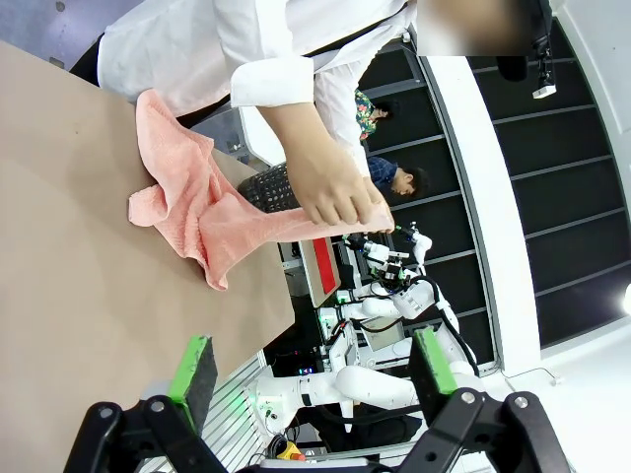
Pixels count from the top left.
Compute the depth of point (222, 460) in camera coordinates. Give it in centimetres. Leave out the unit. 83.2
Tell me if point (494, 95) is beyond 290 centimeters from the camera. Yes
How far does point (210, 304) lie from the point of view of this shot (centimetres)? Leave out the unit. 76.5
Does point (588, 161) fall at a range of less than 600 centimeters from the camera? Yes
